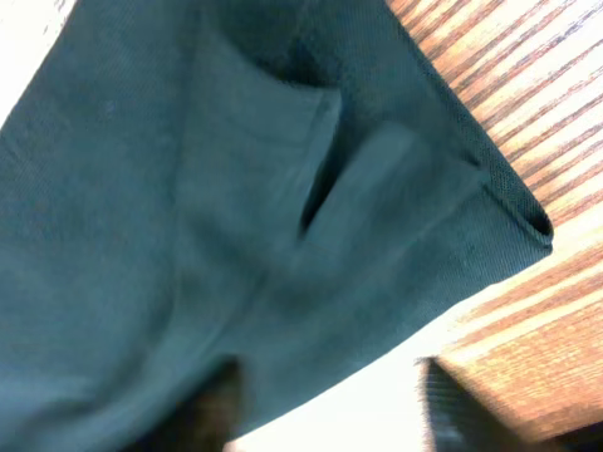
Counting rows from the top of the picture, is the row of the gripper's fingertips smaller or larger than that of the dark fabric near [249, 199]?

larger

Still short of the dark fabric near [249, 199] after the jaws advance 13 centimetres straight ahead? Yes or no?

no

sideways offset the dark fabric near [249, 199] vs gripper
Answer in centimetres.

3.0 to the left

